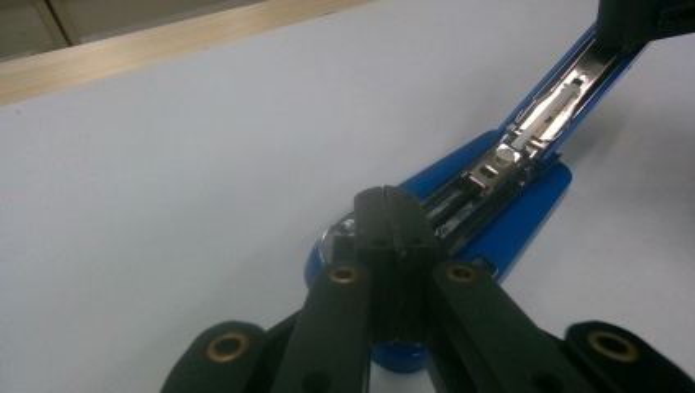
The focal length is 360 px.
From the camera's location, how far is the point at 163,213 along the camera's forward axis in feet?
0.493

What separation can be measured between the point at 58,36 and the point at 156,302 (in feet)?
4.343

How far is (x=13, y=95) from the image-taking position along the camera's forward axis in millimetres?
228

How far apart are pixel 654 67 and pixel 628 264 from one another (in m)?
0.220

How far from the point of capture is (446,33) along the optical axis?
0.957 ft

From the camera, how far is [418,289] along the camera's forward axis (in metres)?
0.081

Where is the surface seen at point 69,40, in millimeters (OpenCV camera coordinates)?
(-849, -478, 1076)

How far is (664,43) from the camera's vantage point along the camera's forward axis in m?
0.311

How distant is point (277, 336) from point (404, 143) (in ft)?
0.481

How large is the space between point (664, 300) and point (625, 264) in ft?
0.058

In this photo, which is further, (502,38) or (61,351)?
(502,38)

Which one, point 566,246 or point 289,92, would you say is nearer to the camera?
point 566,246

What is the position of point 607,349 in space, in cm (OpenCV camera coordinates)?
(4.2, 2.5, 5.8)

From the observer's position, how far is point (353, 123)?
202 mm

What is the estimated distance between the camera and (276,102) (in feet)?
0.687

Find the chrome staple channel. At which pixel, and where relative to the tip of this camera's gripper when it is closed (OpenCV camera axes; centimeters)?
[492, 167], offset (4.8, -1.9, 2.7)

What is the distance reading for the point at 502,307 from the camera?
6.3cm

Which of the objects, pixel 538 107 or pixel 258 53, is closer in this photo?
pixel 538 107
